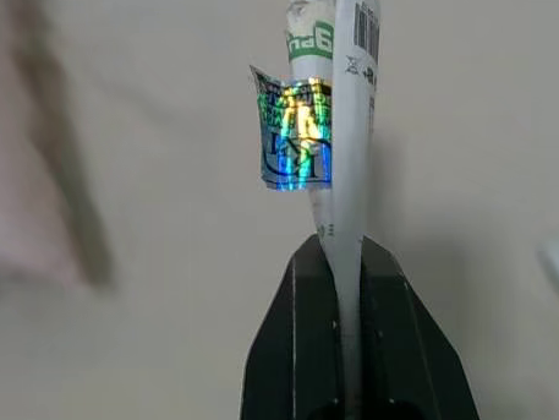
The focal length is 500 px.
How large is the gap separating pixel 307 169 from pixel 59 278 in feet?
0.831

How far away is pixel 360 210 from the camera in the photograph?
8.9 cm

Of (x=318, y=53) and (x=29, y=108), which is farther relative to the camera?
(x=29, y=108)

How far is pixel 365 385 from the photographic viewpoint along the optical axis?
7.5cm

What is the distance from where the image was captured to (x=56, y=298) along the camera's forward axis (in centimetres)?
34.1

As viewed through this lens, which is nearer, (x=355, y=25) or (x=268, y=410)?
(x=268, y=410)

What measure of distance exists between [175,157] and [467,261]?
210mm

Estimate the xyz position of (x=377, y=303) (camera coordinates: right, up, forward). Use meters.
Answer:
(0.015, -0.014, 0.076)

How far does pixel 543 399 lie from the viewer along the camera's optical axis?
0.238 m

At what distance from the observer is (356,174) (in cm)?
9.1

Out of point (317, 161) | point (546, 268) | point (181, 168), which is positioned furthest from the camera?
point (181, 168)

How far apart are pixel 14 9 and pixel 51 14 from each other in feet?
0.200

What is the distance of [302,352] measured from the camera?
0.070 metres

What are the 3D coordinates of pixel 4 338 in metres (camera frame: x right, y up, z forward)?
(-0.183, -0.085, 0.341)

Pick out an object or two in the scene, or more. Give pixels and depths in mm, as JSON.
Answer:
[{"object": "small wrapper", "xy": [323, 86], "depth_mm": 99}]

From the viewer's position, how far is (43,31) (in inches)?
17.78

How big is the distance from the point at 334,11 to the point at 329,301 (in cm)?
6.2

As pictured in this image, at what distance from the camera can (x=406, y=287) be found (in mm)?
80
